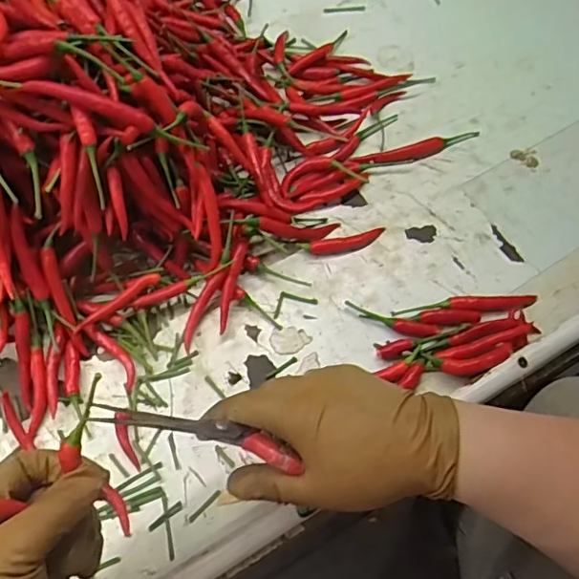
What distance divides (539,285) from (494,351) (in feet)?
0.385

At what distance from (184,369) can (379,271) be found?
19.4 centimetres

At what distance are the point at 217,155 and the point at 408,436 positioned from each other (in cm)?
33.4

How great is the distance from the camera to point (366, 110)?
58.5 centimetres

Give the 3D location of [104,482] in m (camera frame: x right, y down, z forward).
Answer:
(-0.098, 0.103, 0.293)

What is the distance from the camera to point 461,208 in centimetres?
55.6

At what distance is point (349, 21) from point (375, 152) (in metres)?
0.242

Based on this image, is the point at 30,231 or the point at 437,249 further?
the point at 437,249

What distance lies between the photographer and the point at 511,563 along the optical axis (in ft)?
1.394

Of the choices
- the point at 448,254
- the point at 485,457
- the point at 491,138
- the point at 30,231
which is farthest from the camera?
the point at 491,138

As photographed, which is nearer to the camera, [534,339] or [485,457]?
[485,457]

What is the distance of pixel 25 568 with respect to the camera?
9.93 inches

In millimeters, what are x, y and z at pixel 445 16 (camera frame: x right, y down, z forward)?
(211, -368, 746)

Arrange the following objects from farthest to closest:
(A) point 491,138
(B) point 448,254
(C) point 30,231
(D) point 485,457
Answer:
(A) point 491,138
(B) point 448,254
(C) point 30,231
(D) point 485,457

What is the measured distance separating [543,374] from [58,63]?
45.5 centimetres

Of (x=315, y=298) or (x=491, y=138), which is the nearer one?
(x=315, y=298)

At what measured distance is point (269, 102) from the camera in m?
0.576

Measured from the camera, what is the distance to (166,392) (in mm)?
435

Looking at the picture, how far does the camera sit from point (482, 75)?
26.46 inches

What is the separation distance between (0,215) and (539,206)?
1.667 ft

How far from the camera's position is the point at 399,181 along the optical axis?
570 millimetres

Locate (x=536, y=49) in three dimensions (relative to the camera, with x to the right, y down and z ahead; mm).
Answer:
(337, -328, 756)

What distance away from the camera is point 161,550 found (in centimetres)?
37.8
